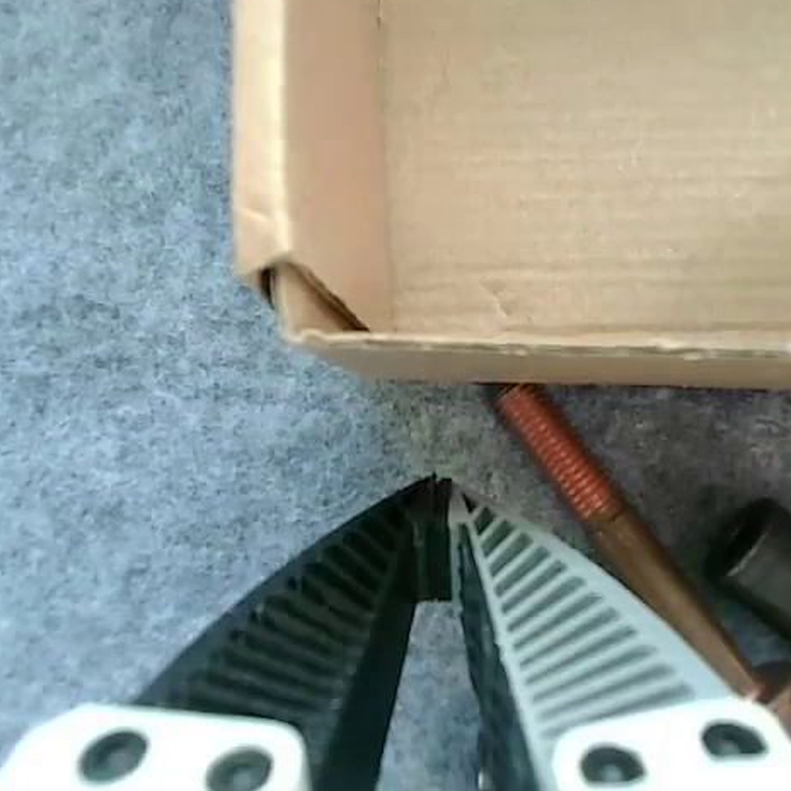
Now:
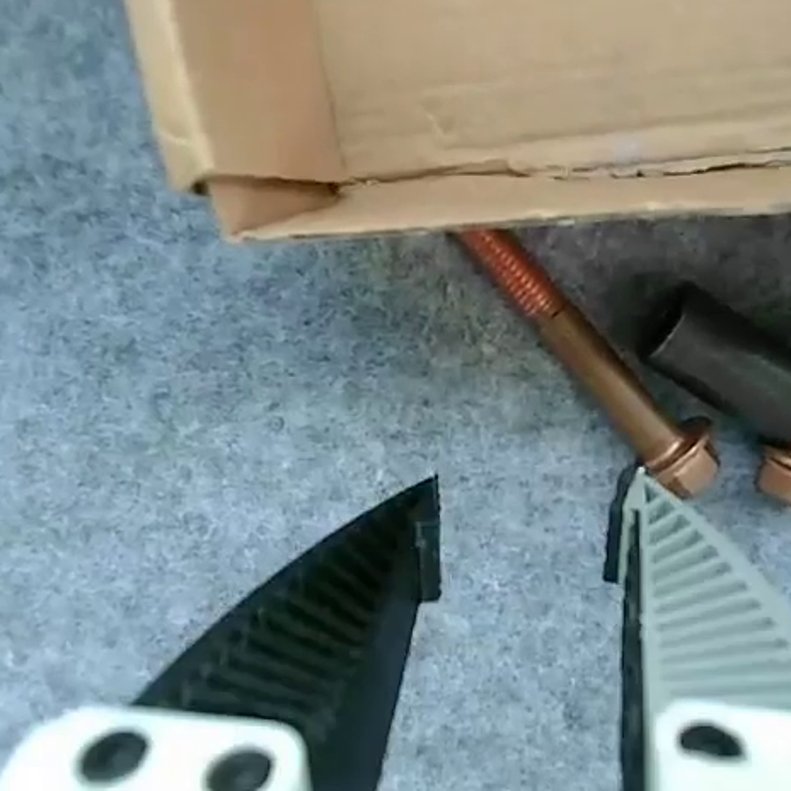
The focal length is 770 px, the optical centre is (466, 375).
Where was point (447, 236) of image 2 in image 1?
[497, 420]
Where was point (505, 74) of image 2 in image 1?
[575, 258]
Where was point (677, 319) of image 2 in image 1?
[758, 534]
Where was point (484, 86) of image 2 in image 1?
[553, 267]
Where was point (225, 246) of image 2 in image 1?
[251, 408]
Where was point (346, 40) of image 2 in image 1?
[419, 210]
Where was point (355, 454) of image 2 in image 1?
hidden
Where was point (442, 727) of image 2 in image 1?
out of view
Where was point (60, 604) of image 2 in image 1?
out of view
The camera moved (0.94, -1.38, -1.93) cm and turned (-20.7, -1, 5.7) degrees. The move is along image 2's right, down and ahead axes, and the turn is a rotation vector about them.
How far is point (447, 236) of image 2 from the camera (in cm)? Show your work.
Same point in image 1: (497, 420)
Lens distortion: small
Corrected for the turn = (497, 420) rotated by (20.7, 1, -5.7) degrees = (502, 130)
Shift in y = 130 - 236 = -106 px
Pixels from centre = 130 - 375 = -245 px
Depth = (focal length × move down - pixels from centre × move ahead) / shift = (770 × (-1.38) - (-245) × (-1.93)) / (-106) = (-1062.6 - 472.85) / (-106) = -1535.45 / (-106) = 14.5 cm
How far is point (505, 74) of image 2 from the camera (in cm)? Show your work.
Same point in image 1: (575, 258)
Lens distortion: small
Corrected for the turn = (575, 258) rotated by (20.7, 1, -5.7) degrees = (576, -71)
Shift in y = -71 - 74 = -145 px
Pixels from centre = -71 - 375 = -446 px
Depth = (focal length × move down - pixels from centre × move ahead) / shift = (770 × (-1.38) - (-446) × (-1.93)) / (-145) = (-1062.6 - 860.78) / (-145) = -1923.38 / (-145) = 13.3 cm
